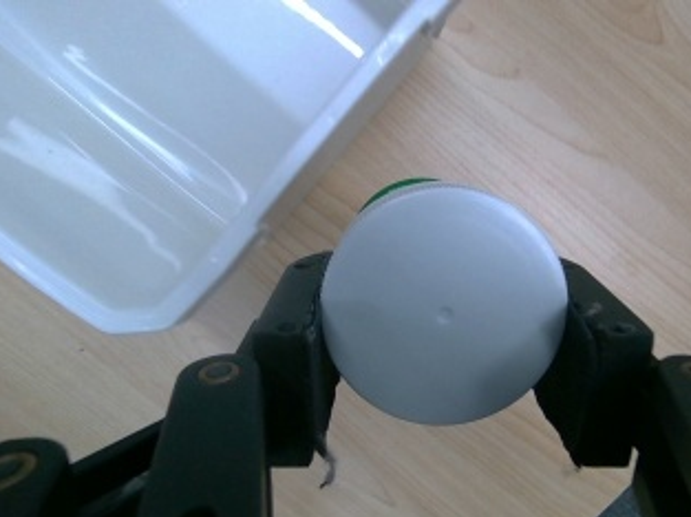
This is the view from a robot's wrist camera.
In reality, the round white cap is 4.2 centimetres wide.
The round white cap sits 8.2 centimetres from the camera.
